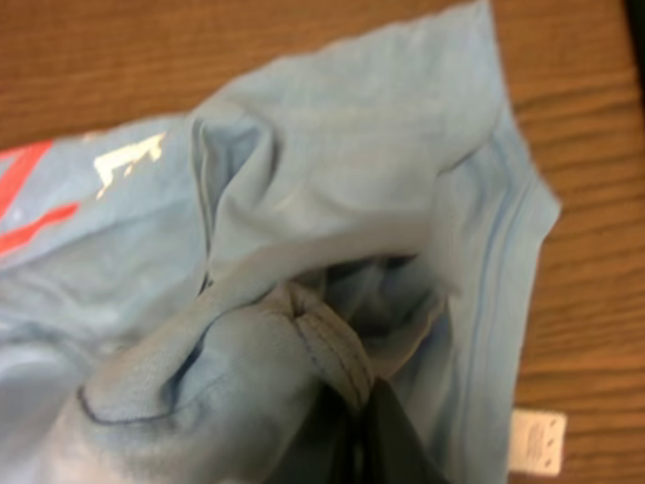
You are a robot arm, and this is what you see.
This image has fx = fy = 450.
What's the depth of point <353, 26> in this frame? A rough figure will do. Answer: Roughly 8 in
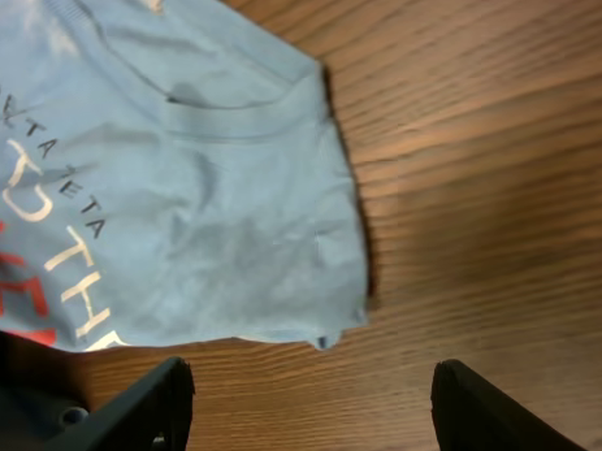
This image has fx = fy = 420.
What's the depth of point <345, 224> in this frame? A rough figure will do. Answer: Roughly 8 in
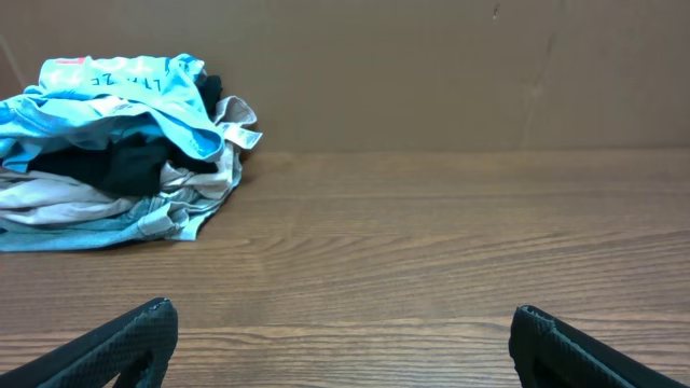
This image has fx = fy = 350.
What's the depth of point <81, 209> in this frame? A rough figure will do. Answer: Roughly 14 in
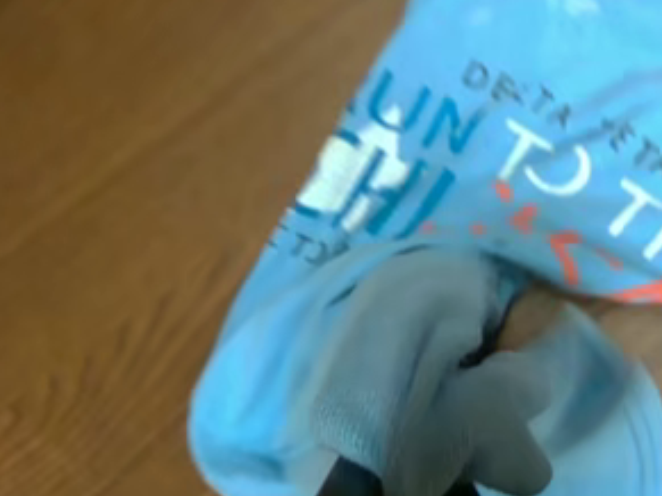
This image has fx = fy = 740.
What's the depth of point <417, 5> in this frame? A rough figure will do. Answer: Roughly 18 in
